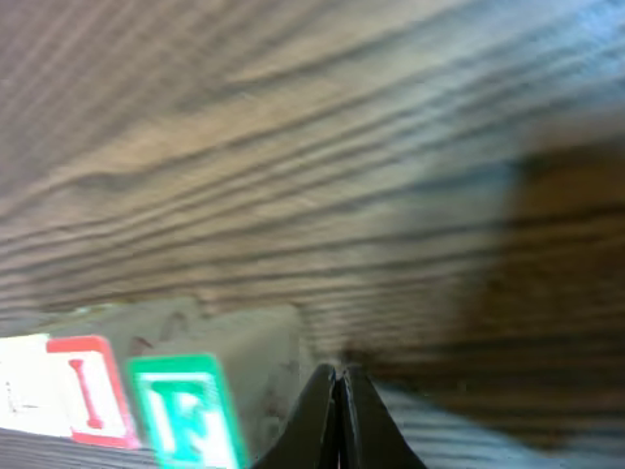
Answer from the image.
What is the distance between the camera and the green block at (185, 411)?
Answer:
Estimated at 9.1 cm.
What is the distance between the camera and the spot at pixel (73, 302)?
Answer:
Estimated at 16.2 cm.
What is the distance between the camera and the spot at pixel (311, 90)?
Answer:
Estimated at 9.6 cm.
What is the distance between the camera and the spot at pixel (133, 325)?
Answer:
Estimated at 11.1 cm.
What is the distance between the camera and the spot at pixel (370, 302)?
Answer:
Estimated at 9.9 cm.
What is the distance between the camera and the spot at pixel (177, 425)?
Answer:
Estimated at 9.3 cm.
